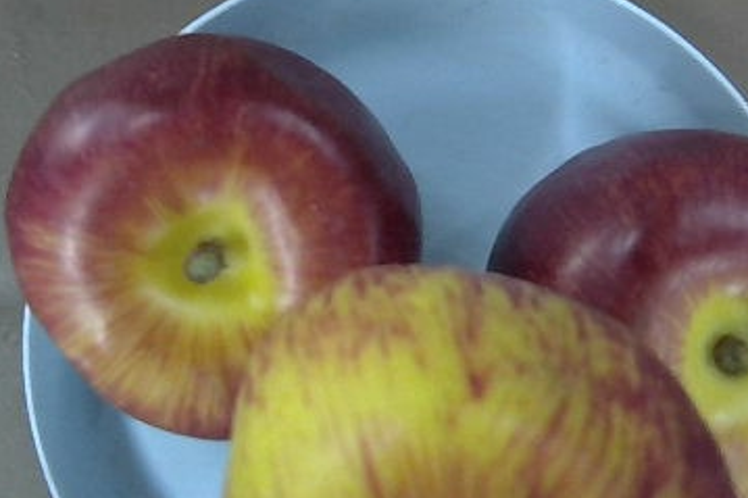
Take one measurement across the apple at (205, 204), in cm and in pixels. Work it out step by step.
Actual span ~ 6.9 cm
Opposite edges: (58, 344), (337, 81)
Span in pixels = sqrt((337 - 58)**2 + (344 - 81)**2) = 383 px
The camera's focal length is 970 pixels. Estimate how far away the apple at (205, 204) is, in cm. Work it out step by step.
Depth = focal length * actual span / span in pixels = 970 * 6.9 / 383 = 17.5 cm
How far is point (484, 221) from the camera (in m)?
0.235
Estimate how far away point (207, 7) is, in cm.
23.7
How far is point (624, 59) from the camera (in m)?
0.227
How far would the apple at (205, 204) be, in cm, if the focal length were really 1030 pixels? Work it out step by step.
Depth = focal length * actual span / span in pixels = 1030 * 6.9 / 383 = 18.6 cm
